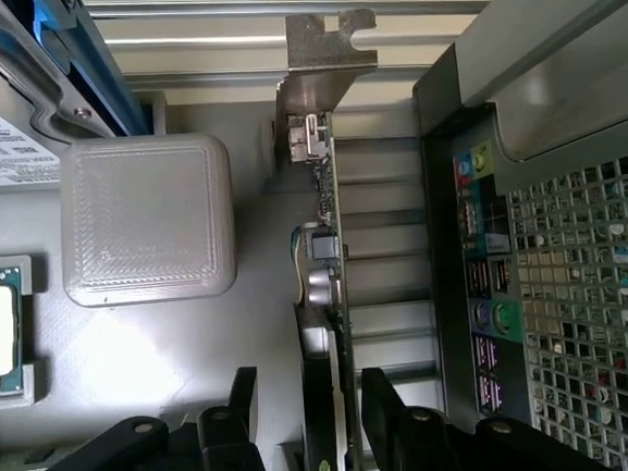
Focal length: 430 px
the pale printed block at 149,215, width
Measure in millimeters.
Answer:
about 28 mm
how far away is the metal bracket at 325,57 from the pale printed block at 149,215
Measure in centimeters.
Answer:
about 4.9 cm
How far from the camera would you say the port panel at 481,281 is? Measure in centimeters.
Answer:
about 19.3 cm
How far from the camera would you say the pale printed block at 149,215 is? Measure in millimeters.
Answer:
about 69 mm
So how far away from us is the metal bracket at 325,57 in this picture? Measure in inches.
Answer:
about 3.5 in
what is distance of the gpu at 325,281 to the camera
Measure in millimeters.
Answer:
about 135 mm
